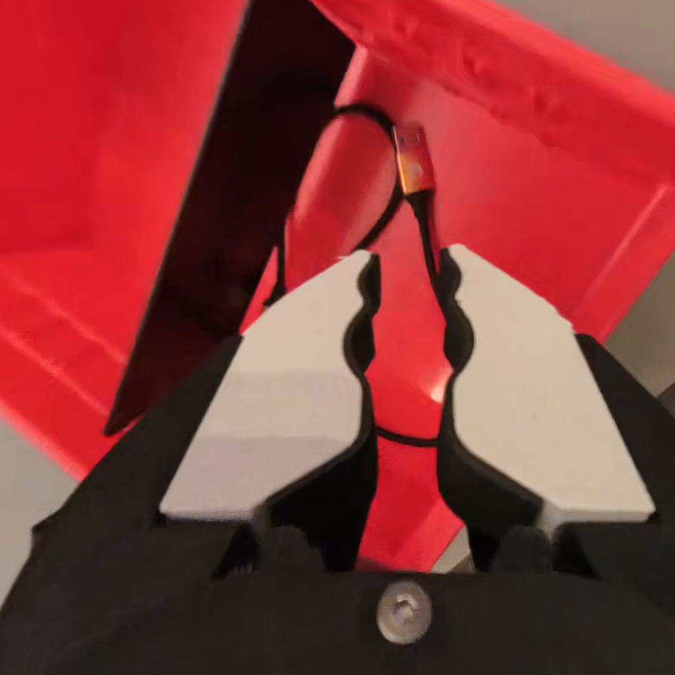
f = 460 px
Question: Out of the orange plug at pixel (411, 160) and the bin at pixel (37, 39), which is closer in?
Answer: The orange plug.

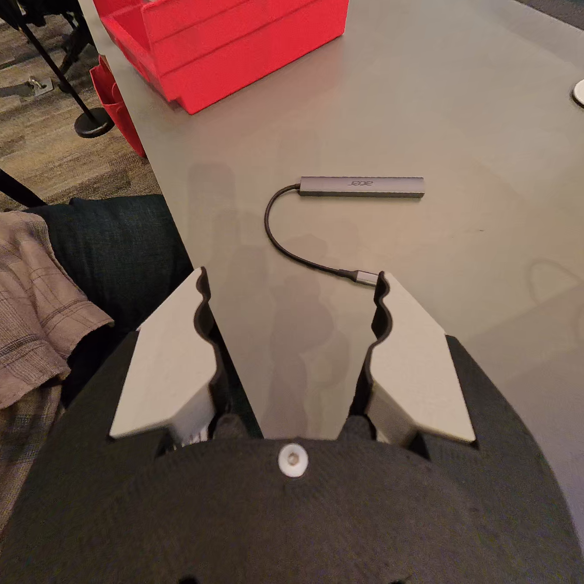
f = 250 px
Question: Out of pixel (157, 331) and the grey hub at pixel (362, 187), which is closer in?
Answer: Pixel (157, 331).

